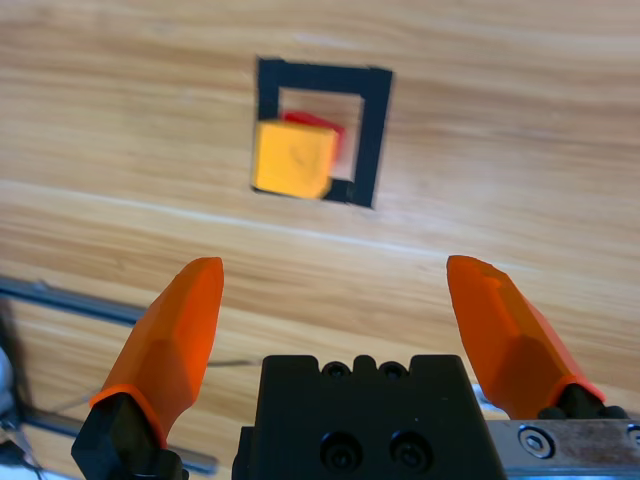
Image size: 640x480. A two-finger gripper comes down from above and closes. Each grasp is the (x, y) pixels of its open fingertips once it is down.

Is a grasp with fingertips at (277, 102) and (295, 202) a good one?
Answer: Yes

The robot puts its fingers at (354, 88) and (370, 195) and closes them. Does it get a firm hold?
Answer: No

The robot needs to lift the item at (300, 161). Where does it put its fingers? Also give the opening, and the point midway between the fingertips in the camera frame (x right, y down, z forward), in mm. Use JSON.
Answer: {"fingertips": [[253, 131], [356, 177]], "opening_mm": 75, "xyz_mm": [-10, -62, 259]}

